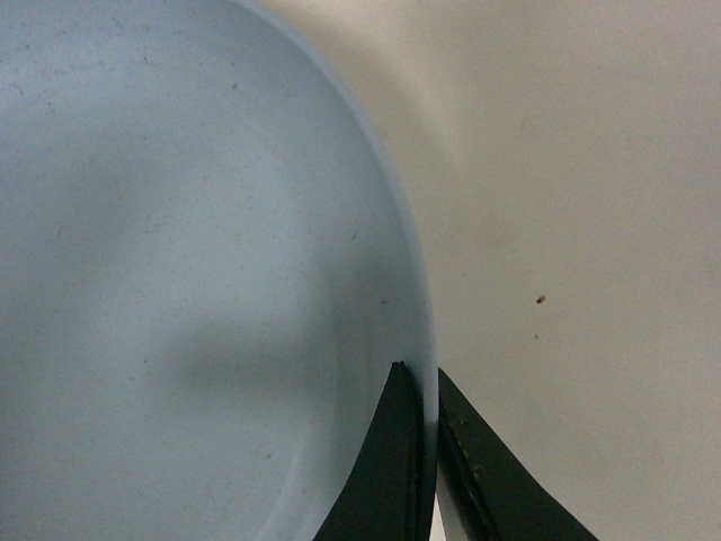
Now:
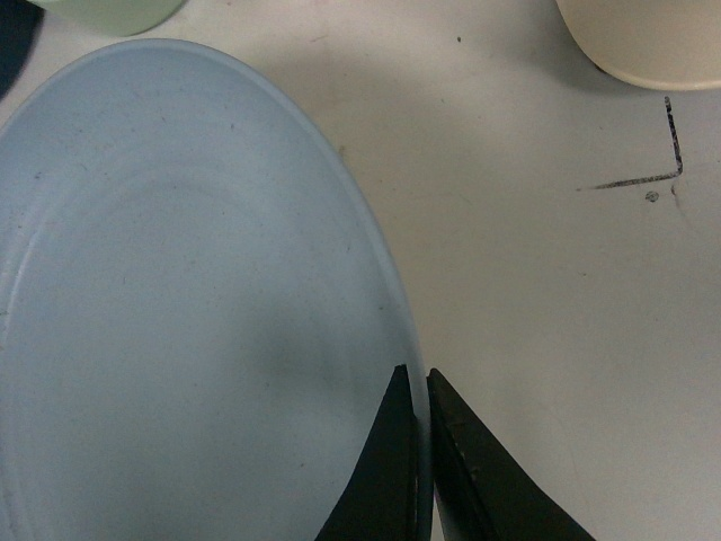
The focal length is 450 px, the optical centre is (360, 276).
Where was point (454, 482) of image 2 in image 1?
on the gripper
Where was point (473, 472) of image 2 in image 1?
on the gripper
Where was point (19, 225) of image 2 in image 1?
out of view
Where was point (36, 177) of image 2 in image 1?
out of view
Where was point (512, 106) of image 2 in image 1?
out of view
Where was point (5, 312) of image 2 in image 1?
out of view
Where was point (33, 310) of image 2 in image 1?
out of view
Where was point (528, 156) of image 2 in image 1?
out of view
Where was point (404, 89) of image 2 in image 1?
out of view
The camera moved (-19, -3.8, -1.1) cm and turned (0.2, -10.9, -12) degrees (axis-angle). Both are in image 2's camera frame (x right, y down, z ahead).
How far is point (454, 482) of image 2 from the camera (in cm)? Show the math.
Same point in image 1: it moves with the camera, so can't triangulate
Depth by eye ~ 7.1 cm
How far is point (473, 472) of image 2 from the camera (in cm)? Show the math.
Same point in image 1: it moves with the camera, so can't triangulate
Depth by eye ~ 6.9 cm
